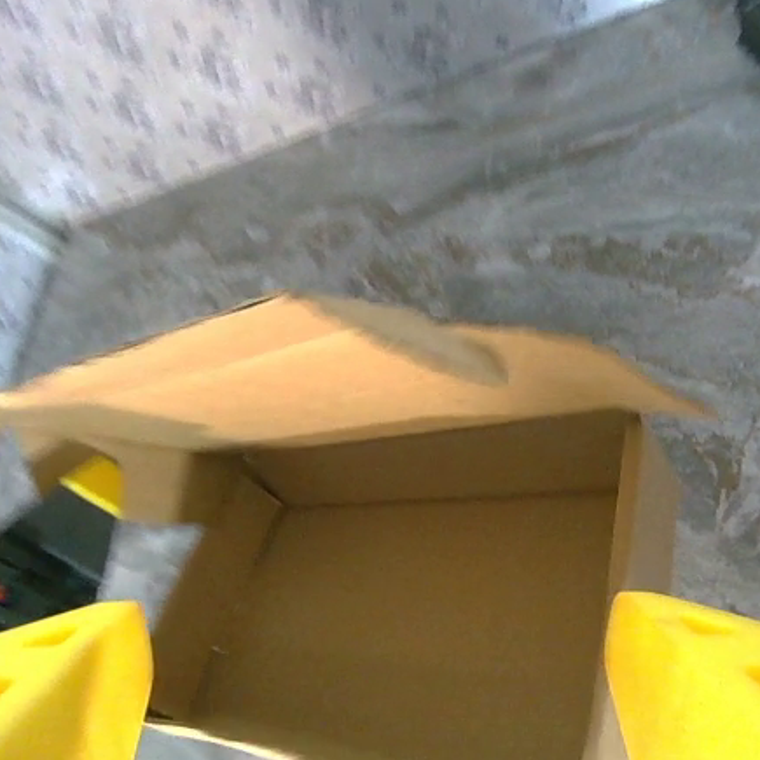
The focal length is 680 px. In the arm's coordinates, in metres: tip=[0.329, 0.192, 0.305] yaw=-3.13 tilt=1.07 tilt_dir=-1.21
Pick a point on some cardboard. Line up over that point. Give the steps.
Cardboard: at (428, 502)
Where the gripper would land: (726, 716)
Error right in the image ≈ -0.120 m
Error up in the image ≈ 0.113 m
Image right, in the arm's axes = (cos(yaw), sin(yaw)) = (cos(-3.13), sin(-3.13)) = (-1.000, -0.012)
Image up, in the arm's axes = (-sin(yaw), cos(yaw)) = (0.012, -1.000)
Move = error right × image right + error up × image up = -0.120 × (-1.000, -0.012) + 0.113 × (0.012, -1.000) = (0.121, -0.112) m
New position = tip + move = (0.329, 0.192) + (0.121, -0.112) = (0.450, 0.080) m
Distance to move = √(0.121² + (-0.112)²) = 0.165 m
Lined up to begin with (within 0.02 m)? 0.165 ≥ 0.02, so no
